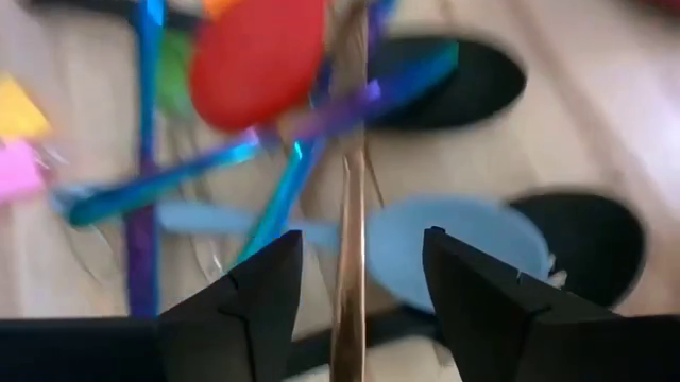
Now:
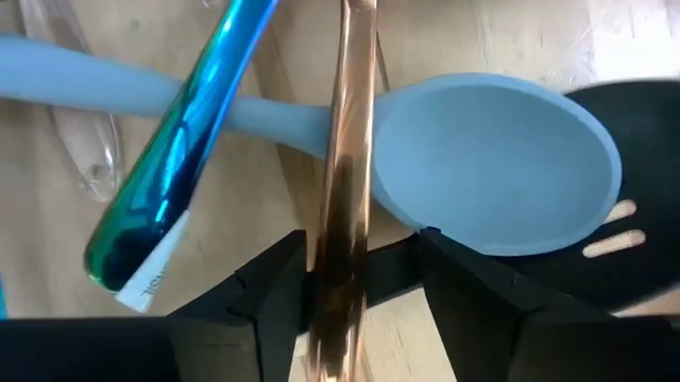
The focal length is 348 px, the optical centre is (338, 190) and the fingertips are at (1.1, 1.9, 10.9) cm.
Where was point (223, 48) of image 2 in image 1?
[279, 198]
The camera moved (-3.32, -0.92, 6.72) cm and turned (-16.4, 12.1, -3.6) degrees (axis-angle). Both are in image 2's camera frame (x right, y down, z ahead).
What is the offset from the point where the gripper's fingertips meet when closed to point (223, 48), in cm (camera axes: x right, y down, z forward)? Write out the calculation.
In image 1: (279, 198)
Lens distortion: small
With the camera's turn undone = (279, 198) rotated by (16.4, -12.1, 3.6) degrees = (198, 86)
Shift in y = 86 − 48 = 38 px
Pixels from centre = 86 − 190 = -104 px
Depth = (focal length × move down − pixels from centre × move ahead) / shift = (348 × (-0.92) − (-104) × 6.72) / 38 = (-320.16 − (-698.88)) / 38 = 378.72 / 38 = 10.0 cm
Right of the camera = (x − centre x) × depth / focal length = (223 − 338) × 10.0 / 348 = -3.3 cm
Down from the camera = (y − centre y) × depth / focal length = (48 − 190) × 10.0 / 348 = -4.1 cm
Offset = (right, down, depth) − fingertips = (-3.3, -4.1, 10.0) − (1.1, 1.9, 10.9) = (-4.4, -6.0, -0.9) cm
Would the fingertips close on that exact spot? no
